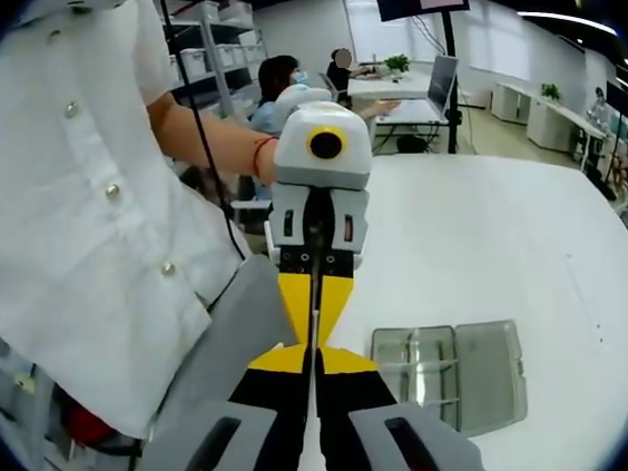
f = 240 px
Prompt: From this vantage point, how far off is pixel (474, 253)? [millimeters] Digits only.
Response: 389

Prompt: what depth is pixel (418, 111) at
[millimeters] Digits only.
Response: 739

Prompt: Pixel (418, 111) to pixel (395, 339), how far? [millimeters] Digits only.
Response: 801

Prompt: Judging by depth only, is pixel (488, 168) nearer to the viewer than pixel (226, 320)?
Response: No

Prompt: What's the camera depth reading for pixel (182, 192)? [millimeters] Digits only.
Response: 228

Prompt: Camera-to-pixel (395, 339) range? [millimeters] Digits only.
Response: 311

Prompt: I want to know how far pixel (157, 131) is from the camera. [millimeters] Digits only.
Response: 271

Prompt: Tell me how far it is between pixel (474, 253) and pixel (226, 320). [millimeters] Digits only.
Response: 449

